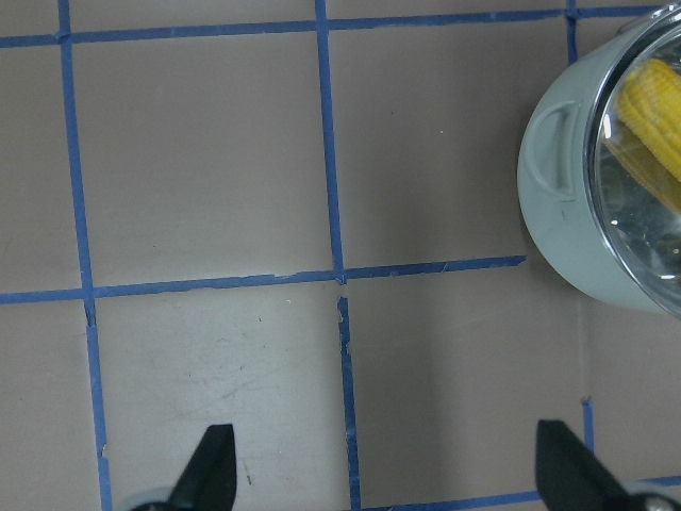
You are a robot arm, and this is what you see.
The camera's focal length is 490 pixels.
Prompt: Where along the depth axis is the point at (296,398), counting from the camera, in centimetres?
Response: It's about 48.0 centimetres away.

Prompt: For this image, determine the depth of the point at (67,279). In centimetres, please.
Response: Roughly 46.5 centimetres from the viewpoint.

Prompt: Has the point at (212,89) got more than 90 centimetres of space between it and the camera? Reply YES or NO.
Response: NO.

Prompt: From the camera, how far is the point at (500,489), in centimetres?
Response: 49.3 centimetres.

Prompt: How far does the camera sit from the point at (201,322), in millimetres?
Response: Close to 473 millimetres.

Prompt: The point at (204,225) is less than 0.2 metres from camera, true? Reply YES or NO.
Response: NO.

